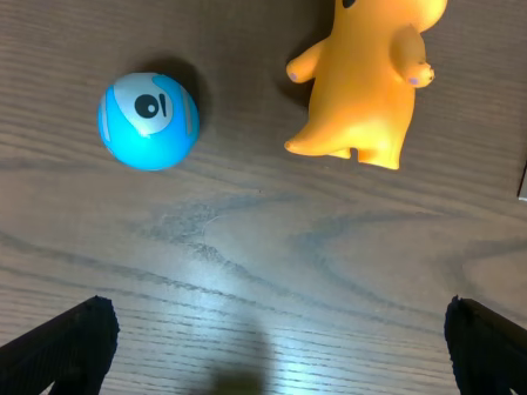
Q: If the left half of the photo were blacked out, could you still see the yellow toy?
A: yes
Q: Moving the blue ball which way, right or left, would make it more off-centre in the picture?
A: left
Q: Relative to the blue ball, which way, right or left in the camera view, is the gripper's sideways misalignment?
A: right
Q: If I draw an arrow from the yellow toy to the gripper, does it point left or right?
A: left
